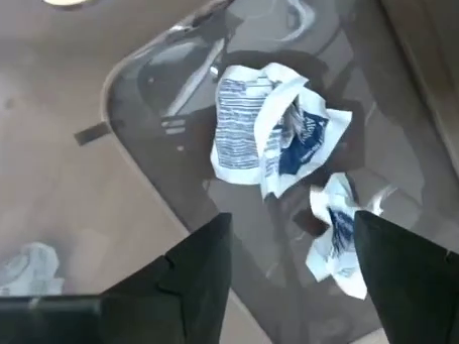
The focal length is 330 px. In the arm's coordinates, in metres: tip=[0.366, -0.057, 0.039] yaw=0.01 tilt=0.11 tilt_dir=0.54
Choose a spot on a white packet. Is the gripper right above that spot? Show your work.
White packet: at (279, 131)
Going straight down, the gripper lands at: (279, 193)
Gap right in the image ≈ -0.002 m
Gap up in the image ≈ 0.027 m
Image right, in the arm's axes = (cos(yaw), sin(yaw)) = (cos(0.01), sin(0.01)) = (1.000, 0.010)
Image up, in the arm's axes = (-sin(yaw), cos(yaw)) = (-0.010, 1.000)
Move = gap right · image right + gap up · image up = -0.002 · (1.000, 0.010) + 0.027 · (-0.010, 1.000) = (-0.002, 0.027) m
Goal = tip + move = (0.366, -0.057) + (-0.002, 0.027) = (0.364, -0.030) m
Distance to move = √((-0.002)² + 0.027²) = 0.027 m
Lined up (within 0.02 m)? 0.027 ≥ 0.02, so no
